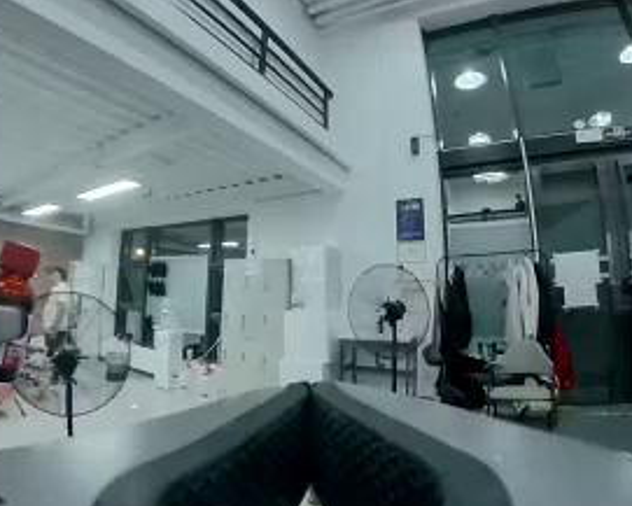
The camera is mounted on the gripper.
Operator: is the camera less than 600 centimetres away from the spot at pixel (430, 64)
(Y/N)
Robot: Y
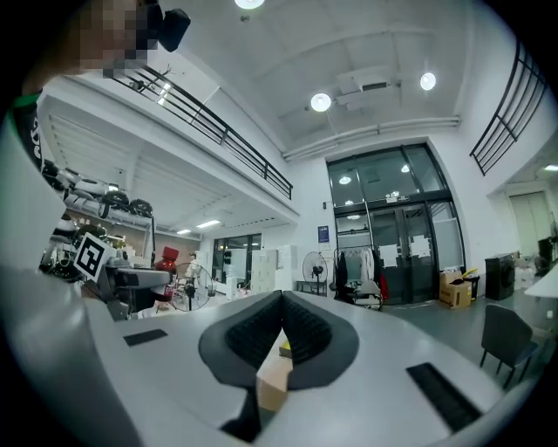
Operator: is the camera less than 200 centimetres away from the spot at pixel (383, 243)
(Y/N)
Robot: N
